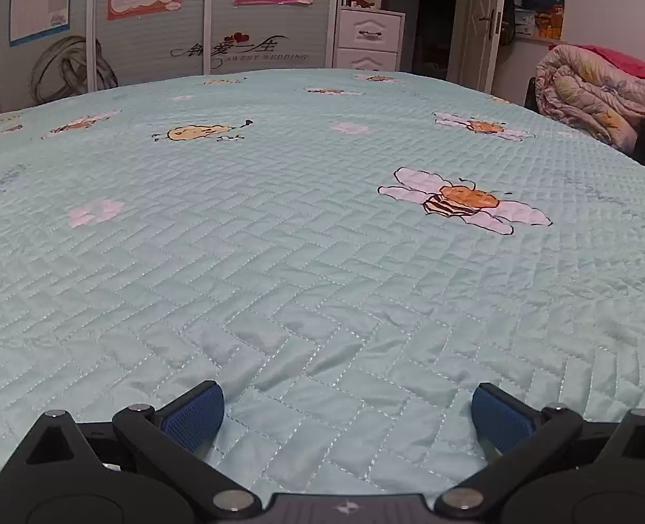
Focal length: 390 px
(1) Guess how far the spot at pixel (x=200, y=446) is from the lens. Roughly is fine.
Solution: From the lens, the spot at pixel (x=200, y=446) is about 12cm away.
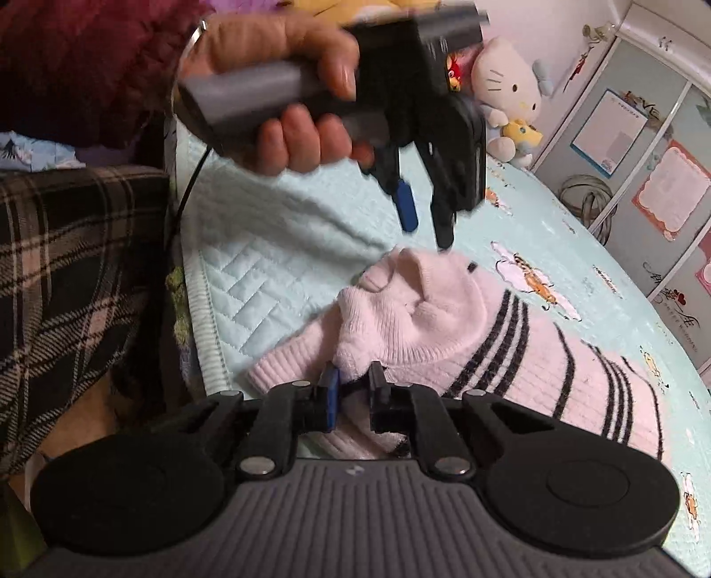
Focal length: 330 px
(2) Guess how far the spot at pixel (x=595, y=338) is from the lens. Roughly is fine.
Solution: From the lens, the spot at pixel (x=595, y=338) is about 44cm away.
